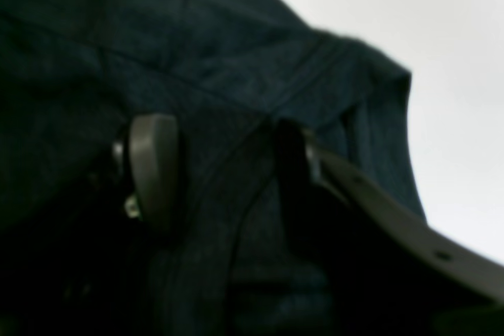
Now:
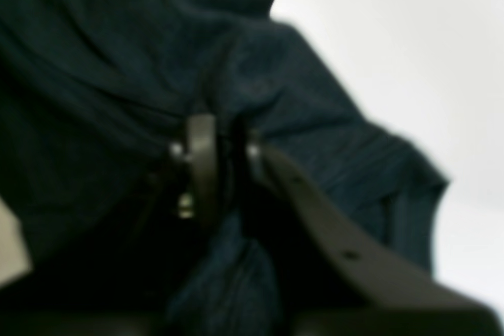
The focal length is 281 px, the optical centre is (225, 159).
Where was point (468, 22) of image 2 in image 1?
out of view
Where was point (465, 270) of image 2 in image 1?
[457, 182]
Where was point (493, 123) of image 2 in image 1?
[474, 15]
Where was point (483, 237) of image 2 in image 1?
[475, 144]
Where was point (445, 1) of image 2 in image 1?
out of view
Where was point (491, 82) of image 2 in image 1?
out of view
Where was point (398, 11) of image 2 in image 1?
out of view
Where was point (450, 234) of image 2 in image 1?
[436, 145]
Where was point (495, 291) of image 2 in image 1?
[494, 201]
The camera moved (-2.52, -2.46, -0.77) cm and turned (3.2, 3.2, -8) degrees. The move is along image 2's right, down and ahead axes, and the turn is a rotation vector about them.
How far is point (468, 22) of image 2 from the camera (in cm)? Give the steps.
Match in image 1: out of view, so can't triangulate
Estimated depth ≈ 14.9 cm
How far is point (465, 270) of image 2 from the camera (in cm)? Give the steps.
Match in image 1: (457, 182)
Lens distortion: small
With the camera's turn undone = (457, 182) rotated by (-3.2, -3.2, 8) degrees = (427, 227)
Shift in y = 227 − 270 = -43 px
Pixels from centre = 227 − 159 = 68 px
Depth = (focal length × move down − pixels from centre × move ahead) ÷ shift = (281 × (-2.46) − 68 × (-0.77)) ÷ (-43) = (-691.26 − (-52.36)) ÷ (-43) = -638.9 ÷ (-43) = 14.9 cm
